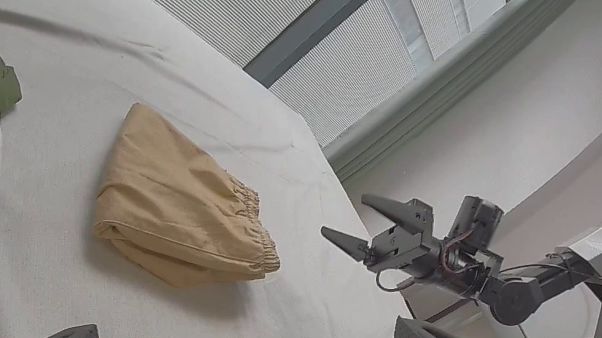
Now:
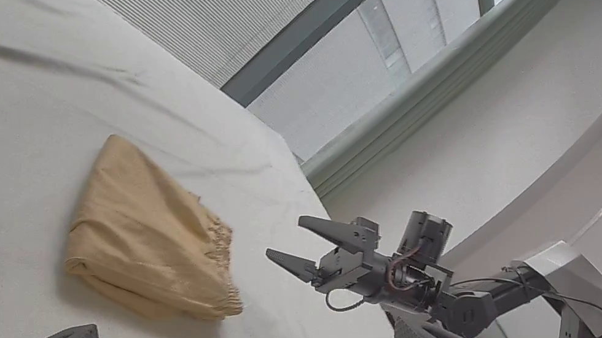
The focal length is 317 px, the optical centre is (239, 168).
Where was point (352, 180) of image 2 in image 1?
[373, 165]
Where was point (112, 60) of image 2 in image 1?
[136, 36]
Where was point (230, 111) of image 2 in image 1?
[253, 90]
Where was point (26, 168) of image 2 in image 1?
[53, 133]
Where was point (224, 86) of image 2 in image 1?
[246, 66]
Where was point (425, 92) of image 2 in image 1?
[447, 78]
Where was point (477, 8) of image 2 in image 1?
out of view
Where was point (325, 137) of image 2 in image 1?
[346, 122]
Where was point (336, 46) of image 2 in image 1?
[358, 29]
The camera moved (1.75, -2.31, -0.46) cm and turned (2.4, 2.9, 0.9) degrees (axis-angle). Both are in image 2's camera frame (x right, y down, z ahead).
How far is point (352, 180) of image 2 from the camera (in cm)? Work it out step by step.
In image 1: (373, 165)
Lens distortion: too large to triangulate
Estimated depth ≈ 211.8 cm
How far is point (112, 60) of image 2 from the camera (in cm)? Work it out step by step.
In image 1: (136, 36)
Lens distortion: too large to triangulate
Estimated depth ≈ 69.8 cm
